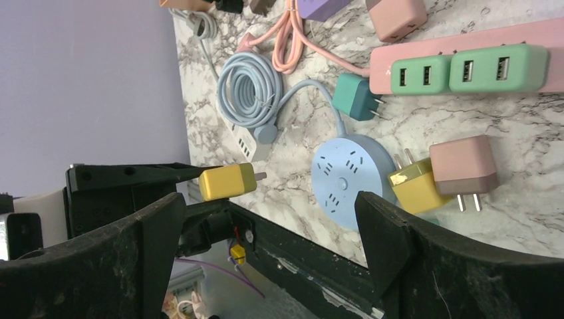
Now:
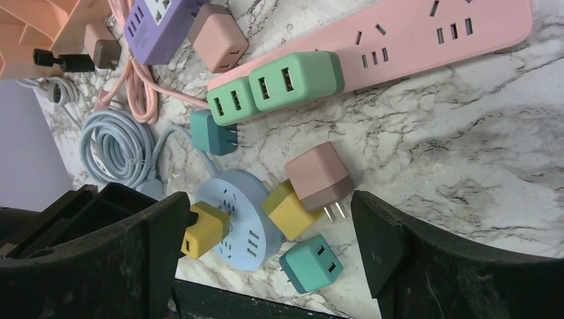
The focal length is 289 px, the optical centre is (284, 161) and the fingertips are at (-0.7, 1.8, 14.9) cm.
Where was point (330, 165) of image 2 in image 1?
[484, 158]
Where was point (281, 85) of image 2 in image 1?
[492, 72]
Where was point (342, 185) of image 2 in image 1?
[489, 180]
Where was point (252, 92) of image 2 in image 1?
[450, 71]
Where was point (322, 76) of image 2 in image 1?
[537, 71]
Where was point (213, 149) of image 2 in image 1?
[353, 112]
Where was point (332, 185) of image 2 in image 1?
[480, 177]
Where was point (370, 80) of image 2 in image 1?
out of view
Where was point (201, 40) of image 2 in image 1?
[381, 7]
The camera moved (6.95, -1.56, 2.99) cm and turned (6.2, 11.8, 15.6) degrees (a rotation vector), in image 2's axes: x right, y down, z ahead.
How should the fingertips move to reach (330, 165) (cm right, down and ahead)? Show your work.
In image 1: (484, 158)
Lens distortion: small
Corrected for the turn = (484, 158) rotated by (-6.2, -11.8, -15.6) degrees = (403, 147)
Parallax in x = 403 - 330 = 73 px
Pixels from centre = 403 - 284 = 119 px
Depth = (focal length · move right - pixels from centre · move ahead) / parallax = (289 · 6.95 - 119 · 2.99) / 73 = (2008.55 - 355.81) / 73 = 1652.74 / 73 = 22.6 cm
Right of the camera = (x - centre x) · depth / focal length = (330 - 284) · 22.6 / 289 = 3.6 cm
Down from the camera = (y - centre y) · depth / focal length = (165 - 161) · 22.6 / 289 = 0.3 cm
Offset = (right, down, depth) - fingertips = (3.6, 0.3, 22.6) - (-0.7, 1.8, 14.9) = (4.3, -1.5, 7.7) cm
Between the fingers? no
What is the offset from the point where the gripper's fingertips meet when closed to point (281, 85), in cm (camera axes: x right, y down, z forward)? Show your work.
In image 1: (492, 72)
Lens distortion: small
Corrected for the turn = (492, 72) rotated by (-6.2, -11.8, -15.6) degrees = (386, 74)
Parallax in x = 386 - 281 = 105 px
Pixels from centre = 386 - 284 = 102 px
Depth = (focal length · move right - pixels from centre · move ahead) / parallax = (289 · 6.95 - 102 · 2.99) / 105 = (2008.55 - 304.98) / 105 = 1703.57 / 105 = 16.2 cm
Right of the camera = (x - centre x) · depth / focal length = (281 - 284) · 16.2 / 289 = -0.2 cm
Down from the camera = (y - centre y) · depth / focal length = (85 - 161) · 16.2 / 289 = -4.3 cm
Offset = (right, down, depth) - fingertips = (-0.2, -4.3, 16.2) - (-0.7, 1.8, 14.9) = (0.5, -6.1, 1.3) cm
Between the fingers? no
